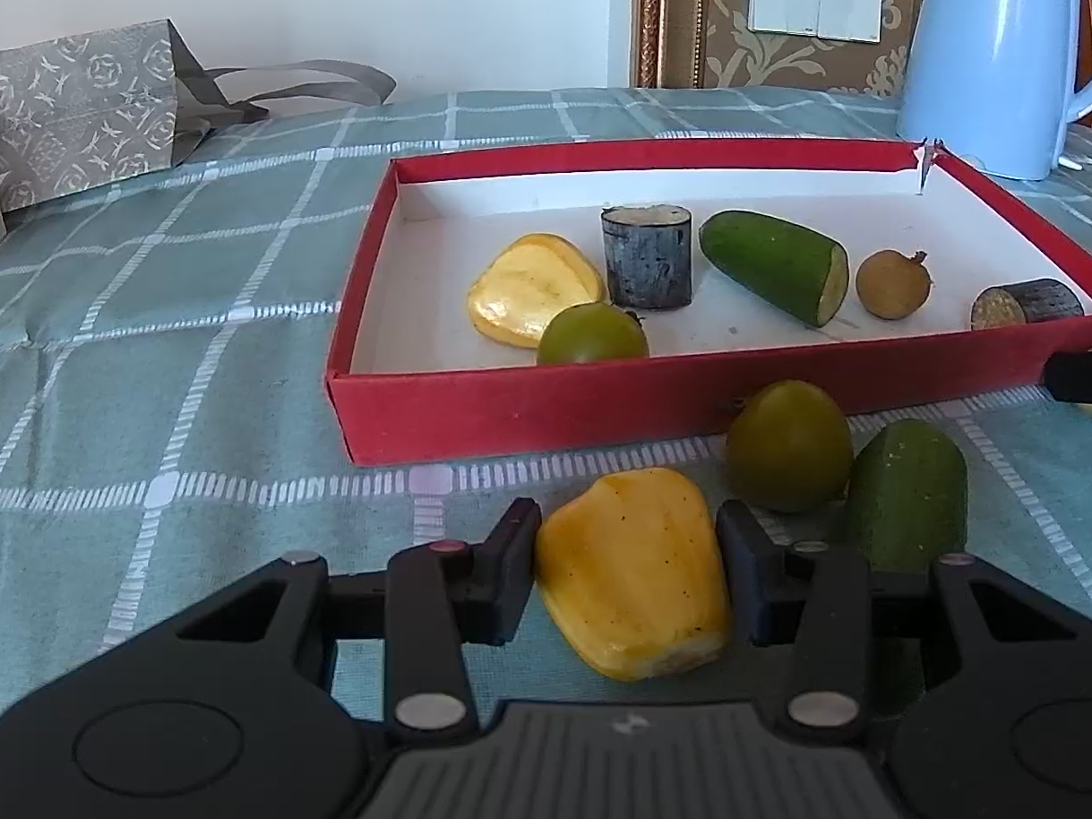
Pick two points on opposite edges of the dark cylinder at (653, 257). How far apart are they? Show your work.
Real size ≈ 3.3 cm
Edges: (606, 260), (692, 256)
Size in the image = √((692 − 606)² + (260 − 256)²) = 86 px
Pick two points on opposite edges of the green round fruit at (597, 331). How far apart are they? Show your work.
Real size ≈ 3.1 cm
Edges: (541, 336), (643, 327)
Size in the image = √((643 − 541)² + (336 − 327)²) = 102 px
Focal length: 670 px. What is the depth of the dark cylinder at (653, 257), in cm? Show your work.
Depth = focal length × real size / size in the image = 670 × 3.3 / 86 = 25.7 cm
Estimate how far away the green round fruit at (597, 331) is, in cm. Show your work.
Depth = focal length × real size / size in the image = 670 × 3.1 / 102 = 20.4 cm
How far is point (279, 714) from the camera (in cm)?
5.4
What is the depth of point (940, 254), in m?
0.326
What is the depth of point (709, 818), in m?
0.046
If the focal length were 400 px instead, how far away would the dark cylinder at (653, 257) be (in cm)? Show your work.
Depth = focal length × real size / size in the image = 400 × 3.3 / 86 = 15.3 cm
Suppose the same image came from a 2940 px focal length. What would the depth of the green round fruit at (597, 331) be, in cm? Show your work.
Depth = focal length × real size / size in the image = 2940 × 3.1 / 102 = 89.4 cm
